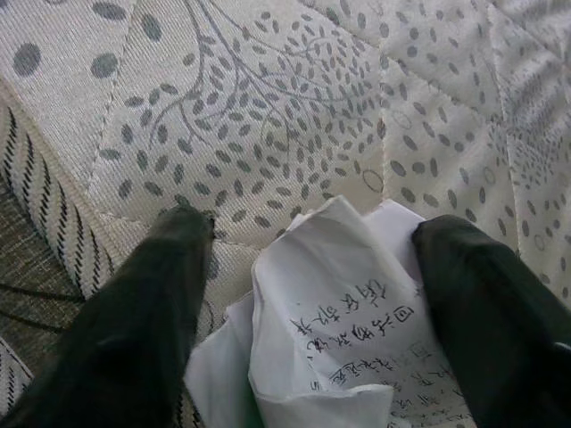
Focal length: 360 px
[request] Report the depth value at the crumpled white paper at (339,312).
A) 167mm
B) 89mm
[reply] B
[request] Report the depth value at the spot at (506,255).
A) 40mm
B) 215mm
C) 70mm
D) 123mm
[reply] C
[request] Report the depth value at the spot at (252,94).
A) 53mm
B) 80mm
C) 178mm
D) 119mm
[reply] D
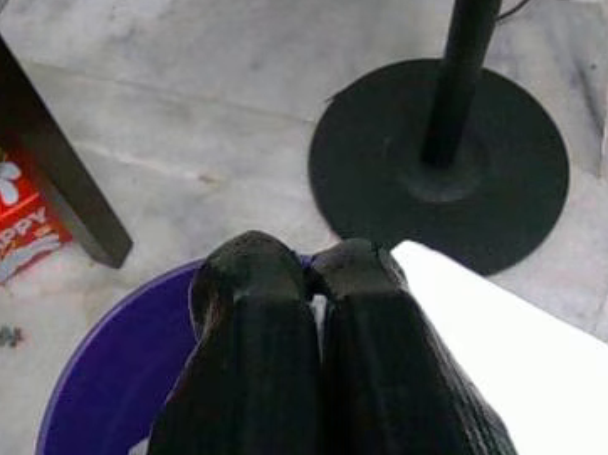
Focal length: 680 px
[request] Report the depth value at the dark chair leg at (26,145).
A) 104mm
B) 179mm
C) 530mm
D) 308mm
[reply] C
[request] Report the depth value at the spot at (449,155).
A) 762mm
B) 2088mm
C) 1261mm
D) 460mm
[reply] A
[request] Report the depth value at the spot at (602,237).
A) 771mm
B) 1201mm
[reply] A
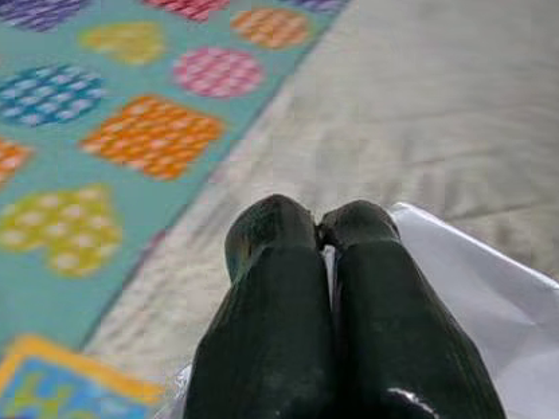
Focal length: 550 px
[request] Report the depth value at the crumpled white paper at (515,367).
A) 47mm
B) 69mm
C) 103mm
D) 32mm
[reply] C
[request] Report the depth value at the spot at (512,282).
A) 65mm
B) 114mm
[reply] B
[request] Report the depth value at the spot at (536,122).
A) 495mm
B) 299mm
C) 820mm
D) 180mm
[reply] C
